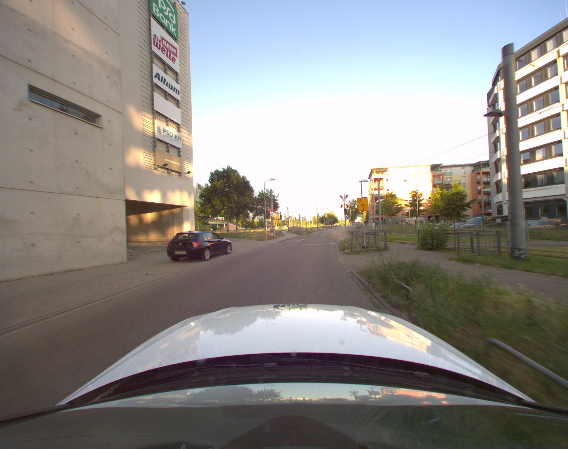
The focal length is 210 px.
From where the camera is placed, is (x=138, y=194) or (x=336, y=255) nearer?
(x=336, y=255)

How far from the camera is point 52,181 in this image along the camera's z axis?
7.45m

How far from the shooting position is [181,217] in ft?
71.9

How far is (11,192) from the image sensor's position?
6556 mm

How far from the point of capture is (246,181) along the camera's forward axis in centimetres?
3357

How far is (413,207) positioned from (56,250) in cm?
4564

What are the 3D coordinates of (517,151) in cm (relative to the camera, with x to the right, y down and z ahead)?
(693, -214, 643)

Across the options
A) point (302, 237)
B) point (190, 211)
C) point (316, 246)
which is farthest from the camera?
point (302, 237)

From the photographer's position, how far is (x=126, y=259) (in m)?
9.75

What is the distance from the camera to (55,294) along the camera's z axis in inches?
201

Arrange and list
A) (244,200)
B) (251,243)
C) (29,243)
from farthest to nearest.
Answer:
1. (244,200)
2. (251,243)
3. (29,243)

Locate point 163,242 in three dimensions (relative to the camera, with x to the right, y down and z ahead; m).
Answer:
(-12.00, 1.86, 20.47)

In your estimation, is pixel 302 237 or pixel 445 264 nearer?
pixel 445 264

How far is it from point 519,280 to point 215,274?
820cm

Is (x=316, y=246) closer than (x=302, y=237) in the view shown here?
Yes

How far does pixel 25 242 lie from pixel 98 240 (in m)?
2.02

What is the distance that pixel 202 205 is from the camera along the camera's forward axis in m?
30.7

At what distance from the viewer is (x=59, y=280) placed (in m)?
6.66

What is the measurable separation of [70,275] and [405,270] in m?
10.7

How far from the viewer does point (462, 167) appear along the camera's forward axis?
62.0 m

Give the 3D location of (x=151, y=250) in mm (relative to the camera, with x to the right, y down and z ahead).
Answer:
(-9790, 1923, 15300)

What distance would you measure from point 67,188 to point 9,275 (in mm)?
3152

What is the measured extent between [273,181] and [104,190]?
55.1 ft
